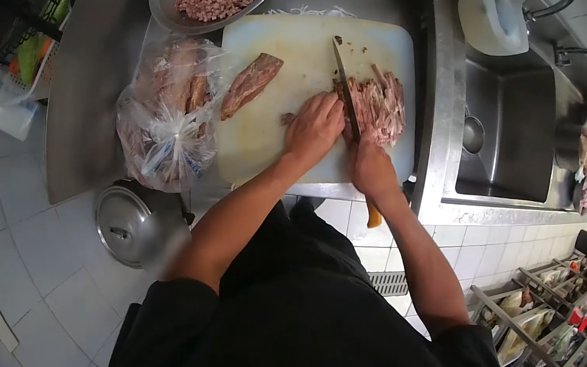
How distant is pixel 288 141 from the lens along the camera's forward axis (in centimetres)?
42.1

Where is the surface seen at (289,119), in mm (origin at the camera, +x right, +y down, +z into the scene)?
(-8, -117, 433)

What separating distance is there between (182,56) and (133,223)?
75.3cm

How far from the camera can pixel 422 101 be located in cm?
41.1

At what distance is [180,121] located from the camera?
14.14 inches

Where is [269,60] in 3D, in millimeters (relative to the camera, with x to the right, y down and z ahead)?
(-43, -213, 375)

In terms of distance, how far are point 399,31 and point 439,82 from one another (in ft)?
0.48

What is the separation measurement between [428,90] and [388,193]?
23.5 cm

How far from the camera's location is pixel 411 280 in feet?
1.03

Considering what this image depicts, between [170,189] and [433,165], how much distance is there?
0.48 m

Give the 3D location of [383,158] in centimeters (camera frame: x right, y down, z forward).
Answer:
(14.5, -4.2, 37.1)

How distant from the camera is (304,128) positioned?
38.7cm

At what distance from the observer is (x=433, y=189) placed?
406 millimetres

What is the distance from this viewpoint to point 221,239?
0.29m

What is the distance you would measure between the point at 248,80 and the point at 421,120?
33.9 cm

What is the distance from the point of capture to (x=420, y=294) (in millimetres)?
294

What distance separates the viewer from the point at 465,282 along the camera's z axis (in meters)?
1.40
